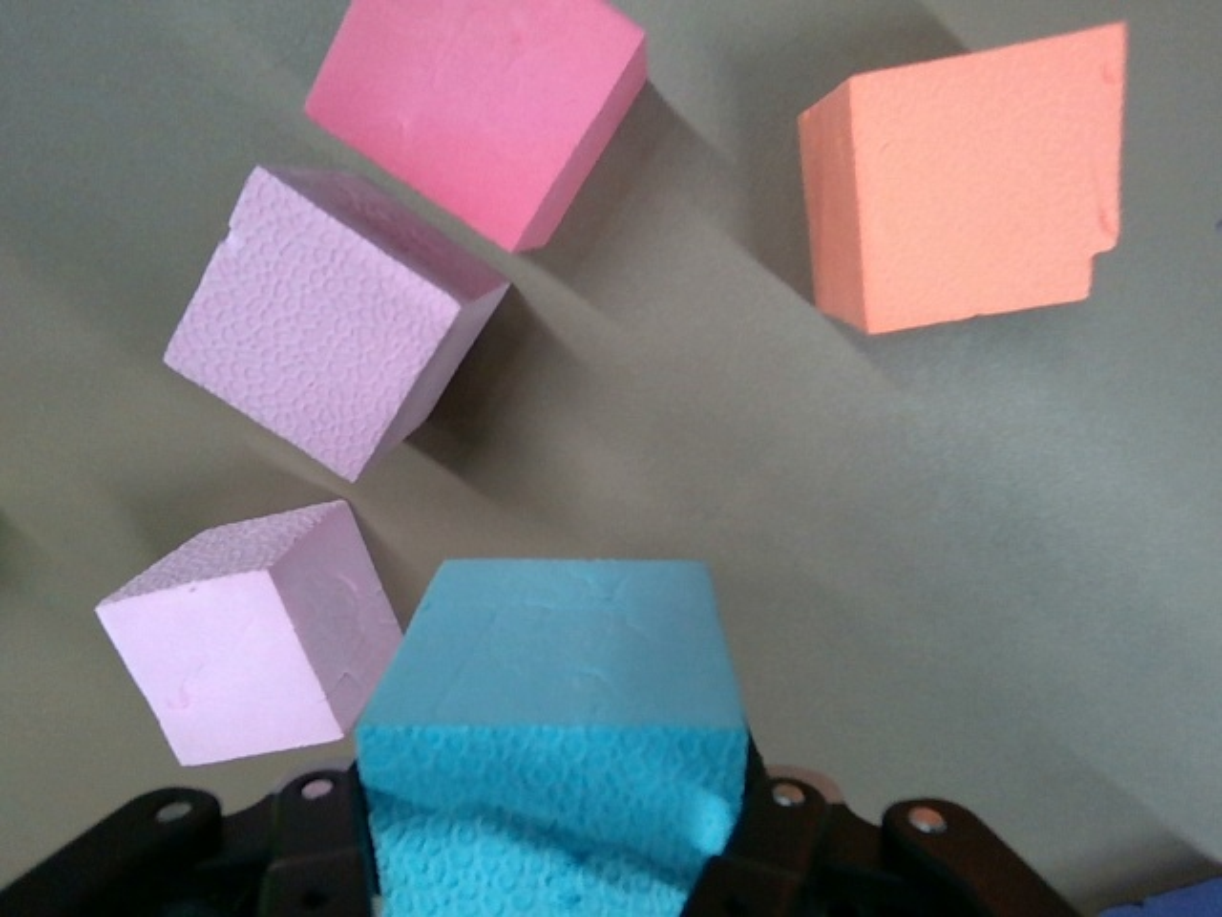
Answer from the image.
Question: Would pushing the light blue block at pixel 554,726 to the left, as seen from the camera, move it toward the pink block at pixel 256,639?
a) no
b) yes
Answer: b) yes

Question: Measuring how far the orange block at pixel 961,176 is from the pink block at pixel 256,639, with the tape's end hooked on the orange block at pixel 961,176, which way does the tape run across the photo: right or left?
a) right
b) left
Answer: b) left

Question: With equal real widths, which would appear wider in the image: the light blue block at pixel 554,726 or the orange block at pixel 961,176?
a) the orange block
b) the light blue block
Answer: b) the light blue block

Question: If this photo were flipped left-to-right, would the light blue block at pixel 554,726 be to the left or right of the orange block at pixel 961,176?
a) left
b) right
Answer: b) right

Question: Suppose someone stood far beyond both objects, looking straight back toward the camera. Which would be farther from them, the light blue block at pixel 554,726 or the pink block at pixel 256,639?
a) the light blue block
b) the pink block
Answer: a) the light blue block

